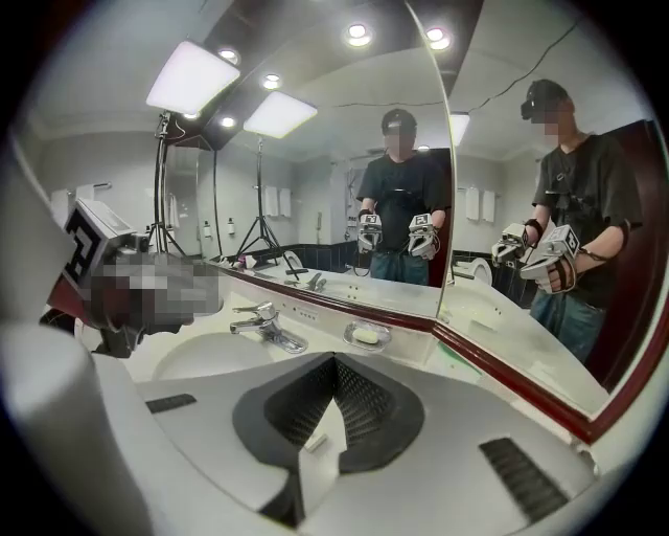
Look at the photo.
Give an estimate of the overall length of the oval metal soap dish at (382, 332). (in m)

0.108 m

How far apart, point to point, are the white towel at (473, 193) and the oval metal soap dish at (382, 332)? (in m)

2.164 m

